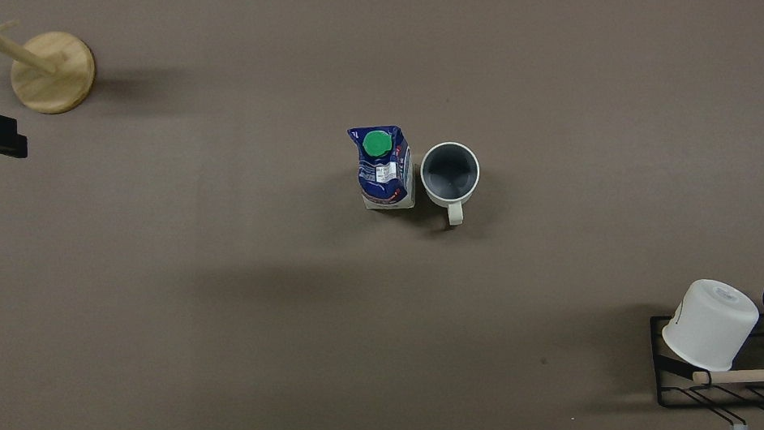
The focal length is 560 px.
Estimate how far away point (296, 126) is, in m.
0.88
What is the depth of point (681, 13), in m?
0.89
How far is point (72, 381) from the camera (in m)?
0.83
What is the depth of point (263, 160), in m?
0.87
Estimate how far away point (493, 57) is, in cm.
88.3
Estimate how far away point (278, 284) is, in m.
0.84
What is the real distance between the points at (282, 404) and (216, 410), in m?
0.10
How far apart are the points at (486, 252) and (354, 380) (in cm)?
27.7
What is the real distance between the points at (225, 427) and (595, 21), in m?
0.84
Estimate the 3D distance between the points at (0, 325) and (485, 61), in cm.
84.8
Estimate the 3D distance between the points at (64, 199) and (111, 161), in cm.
8.8
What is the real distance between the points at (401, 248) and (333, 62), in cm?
31.7
